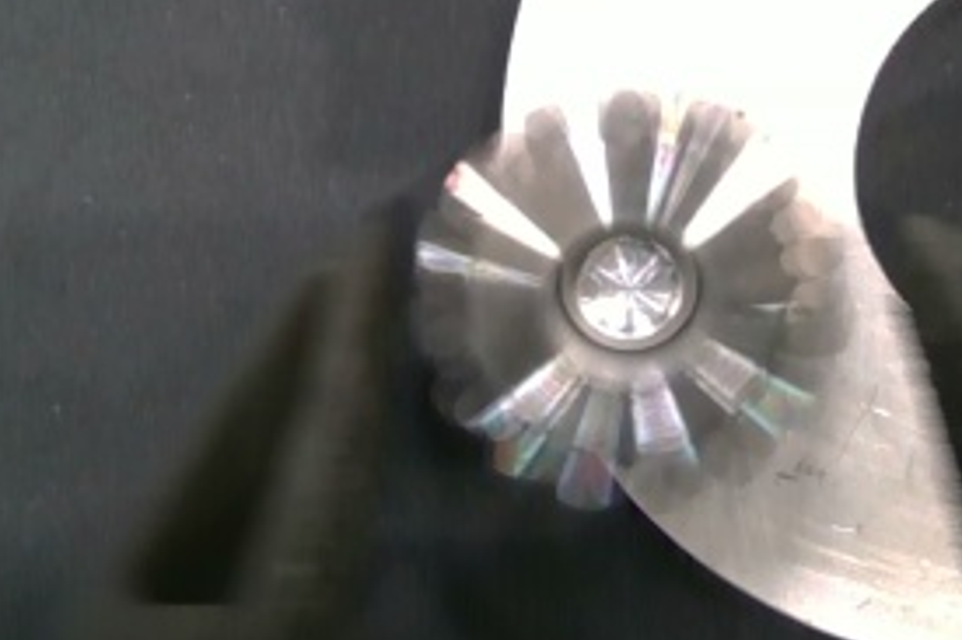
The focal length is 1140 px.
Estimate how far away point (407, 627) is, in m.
0.17
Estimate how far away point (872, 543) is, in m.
0.15
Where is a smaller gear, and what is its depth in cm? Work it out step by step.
Pixel: (627, 306)
Opposite edges: (420, 342), (840, 246)
Size in the image = sqrt((840 - 420)^2 + (342 - 246)^2) = 431 px
Actual size ≈ 5.0 cm
Depth = focal length * actual size / size in the image = 1140 * 5.0 / 431 = 13.2 cm
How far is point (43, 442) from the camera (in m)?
0.16
